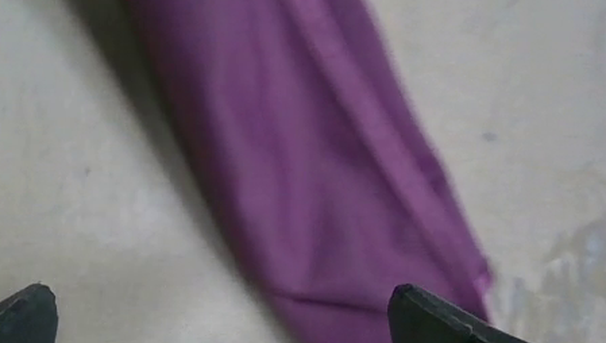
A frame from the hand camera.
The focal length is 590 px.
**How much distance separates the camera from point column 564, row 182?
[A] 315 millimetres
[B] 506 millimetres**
[A] 315 millimetres

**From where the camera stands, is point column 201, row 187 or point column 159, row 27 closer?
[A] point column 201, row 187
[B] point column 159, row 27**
[B] point column 159, row 27

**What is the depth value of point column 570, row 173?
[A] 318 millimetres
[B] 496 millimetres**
[A] 318 millimetres

